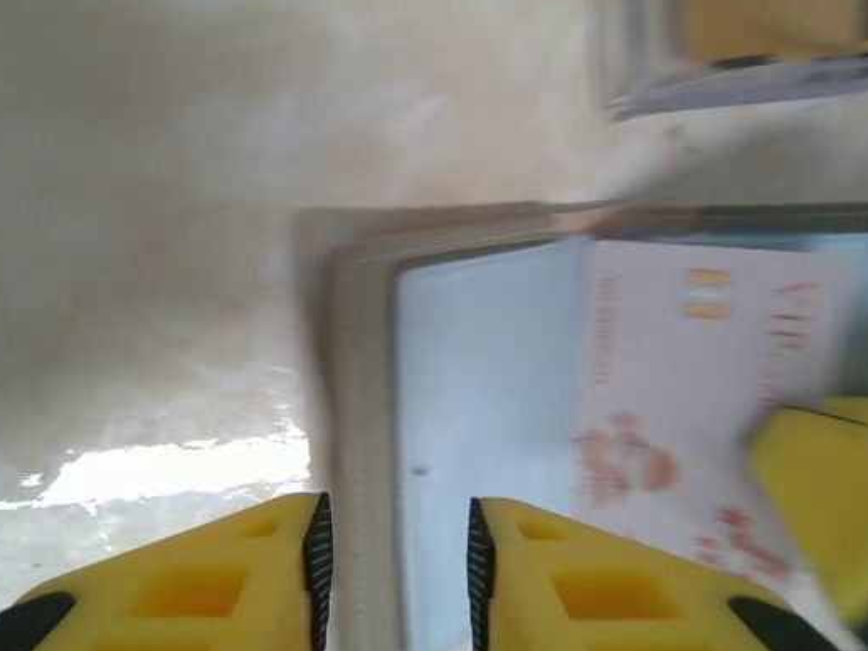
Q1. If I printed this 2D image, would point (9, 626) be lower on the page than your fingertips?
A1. yes

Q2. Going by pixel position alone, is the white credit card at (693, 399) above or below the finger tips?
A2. above

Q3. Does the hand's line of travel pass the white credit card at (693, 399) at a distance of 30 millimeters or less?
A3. no

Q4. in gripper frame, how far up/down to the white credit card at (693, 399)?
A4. 21 millimeters down

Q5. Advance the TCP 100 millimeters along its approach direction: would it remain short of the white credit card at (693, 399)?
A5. no

